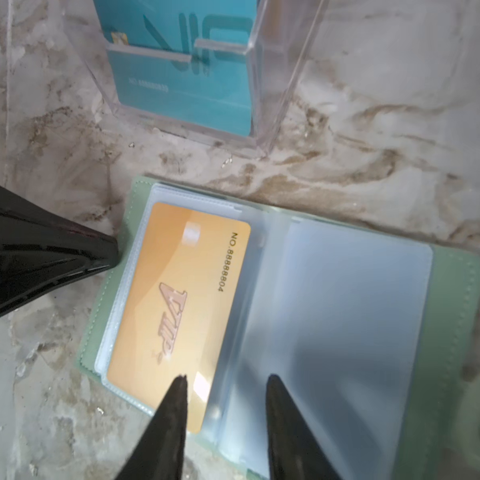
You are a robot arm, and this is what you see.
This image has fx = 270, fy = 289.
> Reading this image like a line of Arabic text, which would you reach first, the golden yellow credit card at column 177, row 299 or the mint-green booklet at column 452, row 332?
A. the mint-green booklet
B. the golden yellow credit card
A
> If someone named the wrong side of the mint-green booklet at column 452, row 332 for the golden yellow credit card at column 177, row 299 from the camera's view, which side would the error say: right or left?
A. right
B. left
A
